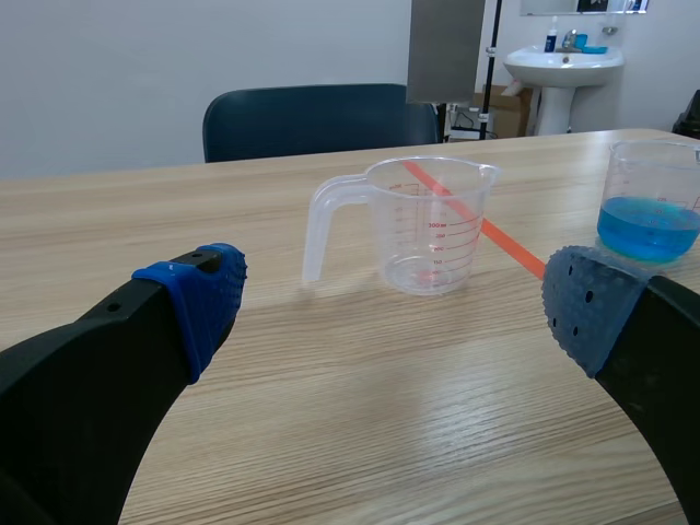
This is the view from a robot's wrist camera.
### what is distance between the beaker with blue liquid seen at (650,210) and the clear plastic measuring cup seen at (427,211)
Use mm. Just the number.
220

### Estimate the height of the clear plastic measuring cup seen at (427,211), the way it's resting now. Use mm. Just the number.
89

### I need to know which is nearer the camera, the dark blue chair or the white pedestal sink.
dark blue chair

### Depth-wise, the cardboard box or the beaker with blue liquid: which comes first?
beaker with blue liquid

